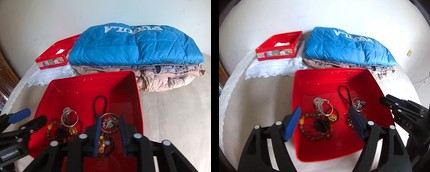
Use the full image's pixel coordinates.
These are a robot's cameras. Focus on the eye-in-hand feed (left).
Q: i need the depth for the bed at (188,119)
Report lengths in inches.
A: The camera is 6.4 in from the bed at (188,119).
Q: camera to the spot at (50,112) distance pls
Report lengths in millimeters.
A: 254 mm.
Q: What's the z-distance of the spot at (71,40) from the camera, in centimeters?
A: Somewhere near 55.7 cm.
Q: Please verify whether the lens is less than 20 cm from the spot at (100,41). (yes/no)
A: no
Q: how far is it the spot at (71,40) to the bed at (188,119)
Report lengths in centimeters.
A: Best guess: 69.4 cm.
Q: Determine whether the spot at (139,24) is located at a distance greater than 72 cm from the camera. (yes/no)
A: no
